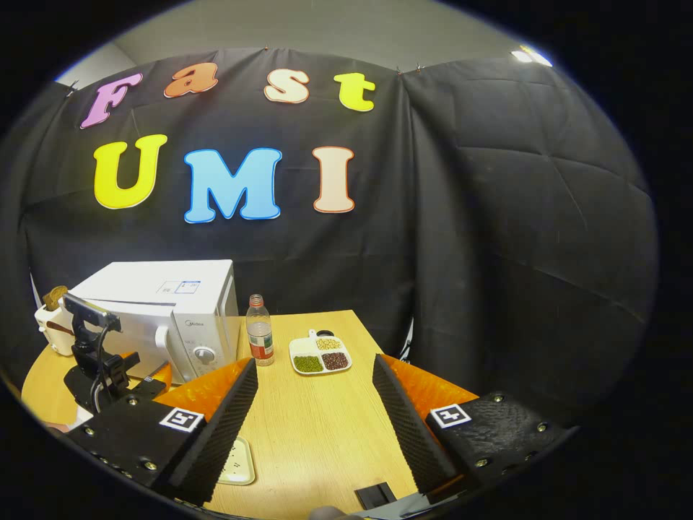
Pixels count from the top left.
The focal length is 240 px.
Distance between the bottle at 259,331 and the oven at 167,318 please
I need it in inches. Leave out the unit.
8.4

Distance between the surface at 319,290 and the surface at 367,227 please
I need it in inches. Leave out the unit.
13.2

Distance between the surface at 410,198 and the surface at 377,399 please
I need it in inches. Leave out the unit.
31.2

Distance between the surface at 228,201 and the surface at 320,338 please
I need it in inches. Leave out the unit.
23.2

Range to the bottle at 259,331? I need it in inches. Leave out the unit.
18.2

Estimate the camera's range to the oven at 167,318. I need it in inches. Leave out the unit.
11.7

